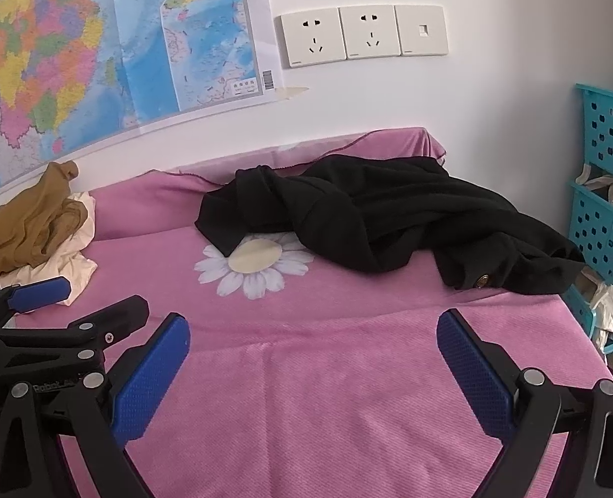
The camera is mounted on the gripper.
What distance is the point at (149, 375) from the camera at? (in meters) Number only.

0.080

depth of the point at (133, 291)
(in meters) Number only.

0.327

Compute the depth of the point at (85, 141) in camera coordinates. (in meters) Number only.

0.412

Taking the point at (259, 198) as the reference, how far behind it is the point at (145, 222) in depth? (in meters) Number only.

0.096

